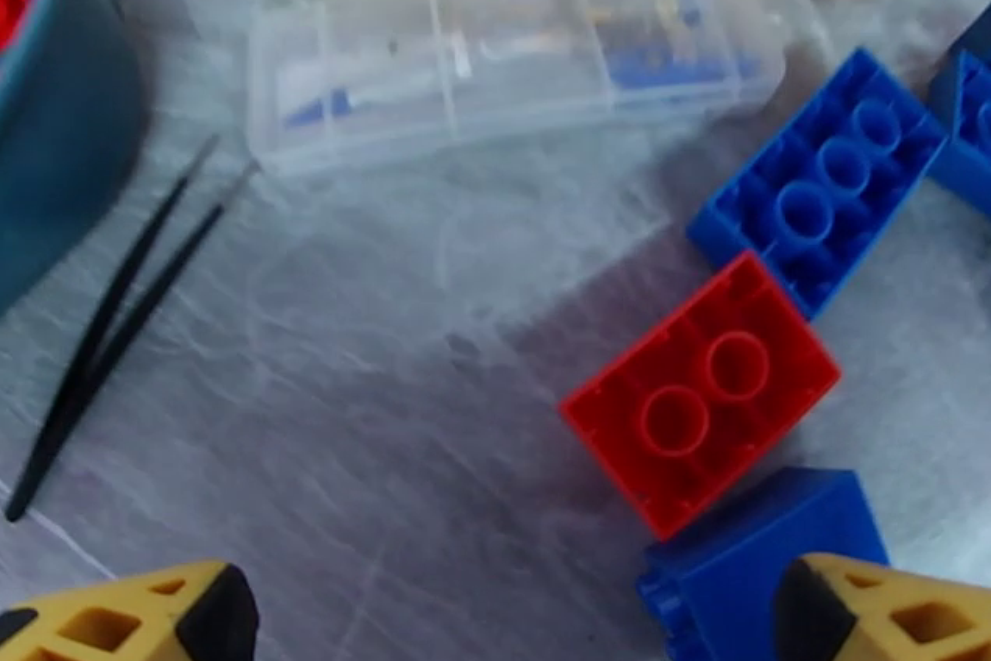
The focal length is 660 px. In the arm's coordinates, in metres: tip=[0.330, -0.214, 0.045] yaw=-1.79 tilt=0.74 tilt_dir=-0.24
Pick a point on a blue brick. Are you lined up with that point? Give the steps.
Blue brick: pixel (762, 569)
Going straight down, the gripper lands at: (525, 560)
Error right in the picture: about 0.040 m
Error up in the picture: about 0.001 m
Picture right, in the arm's axes = (cos(yaw), sin(yaw)) = (cos(-1.79), sin(-1.79)) = (-0.217, -0.976)
Picture up, in the arm's axes = (-sin(yaw), cos(yaw)) = (0.976, -0.217)
Move = error right * picture right + error up * picture up = 0.040 * (-0.217, -0.976) + 0.001 * (0.976, -0.217) = (-0.008, -0.039) m
New position = tip + move = (0.330, -0.214) + (-0.008, -0.039) = (0.322, -0.253) m
Distance to move = sqrt((-0.008)^2 + (-0.039)^2) = 0.040 m
Lined up (within 0.02 m)? 0.040 >= 0.02, so no
